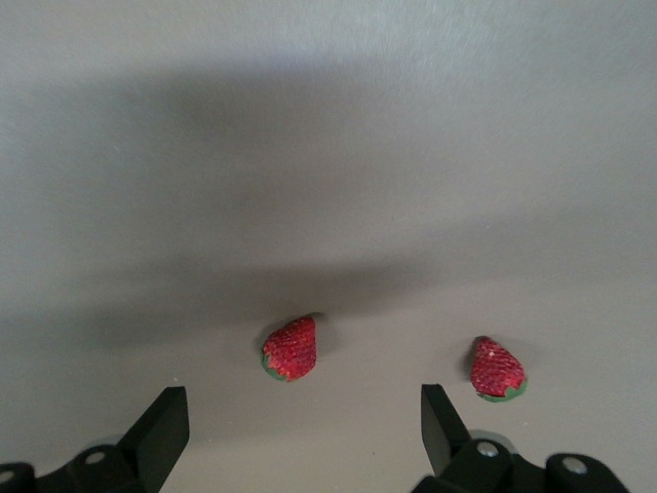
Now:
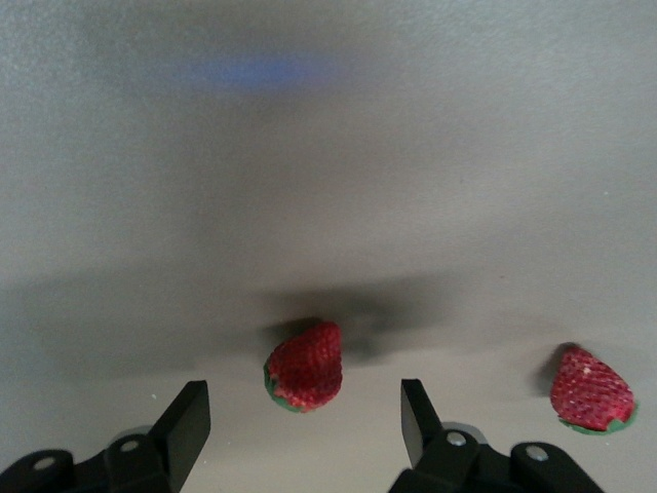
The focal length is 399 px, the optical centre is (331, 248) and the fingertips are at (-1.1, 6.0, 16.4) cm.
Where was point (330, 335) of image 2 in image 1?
[308, 325]
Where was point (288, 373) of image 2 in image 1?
[277, 350]
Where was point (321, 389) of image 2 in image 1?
[301, 363]
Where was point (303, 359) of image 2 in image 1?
[288, 340]
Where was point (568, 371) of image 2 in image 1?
[480, 355]
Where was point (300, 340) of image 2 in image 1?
[286, 328]
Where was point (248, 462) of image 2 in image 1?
[244, 441]
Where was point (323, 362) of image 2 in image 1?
[303, 344]
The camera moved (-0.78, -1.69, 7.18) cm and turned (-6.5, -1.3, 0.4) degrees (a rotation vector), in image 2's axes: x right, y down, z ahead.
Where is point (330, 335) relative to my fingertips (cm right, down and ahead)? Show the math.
Match in image 1: (308, 325)
Lens distortion: small
With the camera's turn undone = (308, 325) rotated by (6.5, 1.3, -0.4) degrees = (318, 279)
Disparity in y = 279 − 335 = -56 px
Pixels from centre = 279 − 248 = 31 px
Depth = (focal length × move down − pixels from centre × move ahead) ÷ disparity = (399 × (-1.69) − 31 × 7.18) ÷ (-56) = (-674.31 − 222.58) ÷ (-56) = -896.89 ÷ (-56) = 16.0 cm
Right of the camera = (x − centre x) × depth ÷ focal length = (330 − 331) × 16.0 ÷ 399 = 0.0 cm
Down from the camera = (y − centre y) × depth ÷ focal length = (335 − 248) × 16.0 ÷ 399 = 3.5 cm
From the fingertips = (right, down, depth) − fingertips = (0.0, 3.5, 16.0) − (-1.1, 6.0, 16.4) = (1.1, -2.5, -0.4) cm
Between the fingers? no
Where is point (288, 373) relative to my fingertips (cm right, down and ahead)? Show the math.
Match in image 1: (277, 350)
Lens distortion: small
With the camera's turn undone = (277, 350) rotated by (6.5, 1.3, -0.4) degrees = (288, 303)
Disparity in y = 303 − 373 = -70 px
Pixels from centre = 303 − 248 = 55 px
Depth = (focal length × move down − pixels from centre × move ahead) ÷ disparity = (399 × (-1.69) − 55 × 7.18) ÷ (-70) = (-674.31 − 394.9) ÷ (-70) = -1069.21 ÷ (-70) = 15.3 cm
Right of the camera = (x − centre x) × depth ÷ focal length = (288 − 331) × 15.3 ÷ 399 = -1.6 cm
Down from the camera = (y − centre y) × depth ÷ focal length = (373 − 248) × 15.3 ÷ 399 = 4.8 cm
From the fingertips = (right, down, depth) − fingertips = (-1.6, 4.8, 15.3) − (-1.1, 6.0, 16.4) = (-0.5, -1.2, -1.1) cm
Between the fingers? maybe
